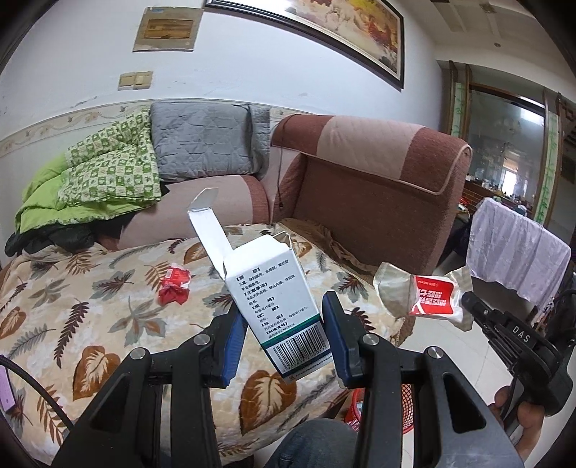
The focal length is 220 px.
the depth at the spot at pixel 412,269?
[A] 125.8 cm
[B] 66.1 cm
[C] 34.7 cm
B
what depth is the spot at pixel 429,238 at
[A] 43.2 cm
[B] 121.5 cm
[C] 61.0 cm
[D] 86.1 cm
C
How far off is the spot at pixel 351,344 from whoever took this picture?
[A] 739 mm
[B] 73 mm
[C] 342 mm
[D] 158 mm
B
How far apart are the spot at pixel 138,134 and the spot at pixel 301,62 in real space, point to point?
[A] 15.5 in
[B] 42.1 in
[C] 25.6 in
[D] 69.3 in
B
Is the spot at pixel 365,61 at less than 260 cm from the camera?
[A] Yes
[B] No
A
